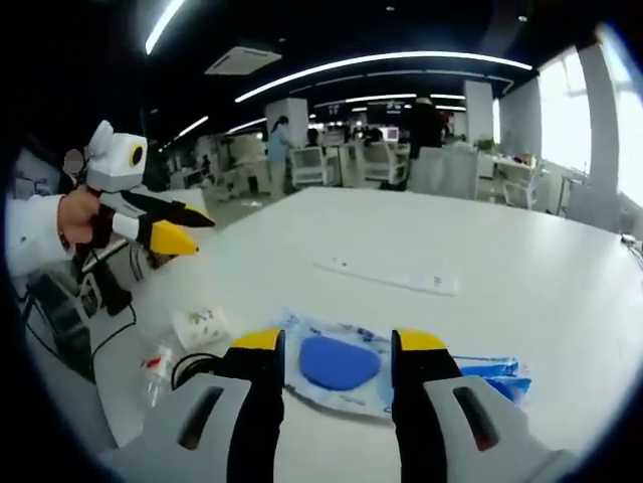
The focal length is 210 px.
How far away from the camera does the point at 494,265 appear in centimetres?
37.3

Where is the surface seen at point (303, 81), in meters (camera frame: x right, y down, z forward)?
(-0.730, -3.841, 4.303)

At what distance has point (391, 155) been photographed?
250.4cm

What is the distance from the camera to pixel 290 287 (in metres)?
0.401

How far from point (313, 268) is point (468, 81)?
6.040 meters

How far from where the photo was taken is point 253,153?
181.04 inches

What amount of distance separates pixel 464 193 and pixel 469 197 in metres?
0.045

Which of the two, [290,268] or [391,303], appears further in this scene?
[290,268]

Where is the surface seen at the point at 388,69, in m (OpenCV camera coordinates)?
(1.272, -3.785, 3.710)

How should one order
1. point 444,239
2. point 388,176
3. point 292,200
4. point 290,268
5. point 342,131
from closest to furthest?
point 290,268, point 444,239, point 292,200, point 388,176, point 342,131

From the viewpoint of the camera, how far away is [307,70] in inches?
131.47

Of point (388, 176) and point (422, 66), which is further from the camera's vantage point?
point (422, 66)

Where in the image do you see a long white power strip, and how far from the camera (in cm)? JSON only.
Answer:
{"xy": [388, 278], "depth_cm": 39.6}

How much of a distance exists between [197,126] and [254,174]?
2086 mm

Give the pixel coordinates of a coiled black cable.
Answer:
(196,368)

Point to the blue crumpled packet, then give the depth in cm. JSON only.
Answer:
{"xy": [489, 370], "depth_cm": 17.4}

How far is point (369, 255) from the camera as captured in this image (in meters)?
0.477

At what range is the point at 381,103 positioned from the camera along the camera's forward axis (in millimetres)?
2802

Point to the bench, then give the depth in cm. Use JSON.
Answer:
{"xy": [502, 263], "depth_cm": 37.3}

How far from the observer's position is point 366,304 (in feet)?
1.121

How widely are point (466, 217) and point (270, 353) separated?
71.8cm
